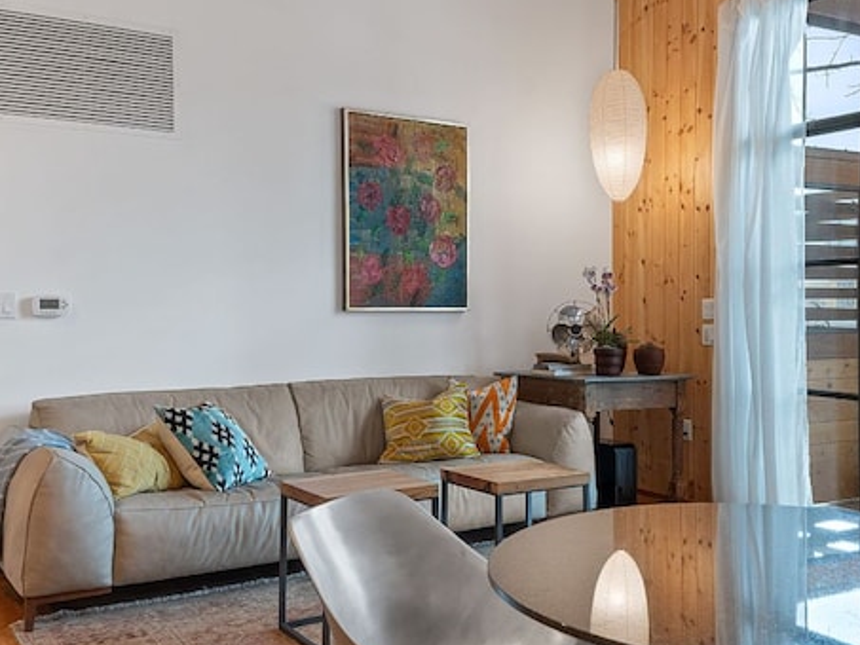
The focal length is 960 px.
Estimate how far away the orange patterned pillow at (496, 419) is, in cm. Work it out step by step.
Opposite edges: (500, 377), (500, 453)
Actual size: about 37.5 cm
Apparent size = 453 - 377 = 76 px
Distance = focal length * actual size / apparent size = 960 * 37.5 / 76 = 473.7 cm
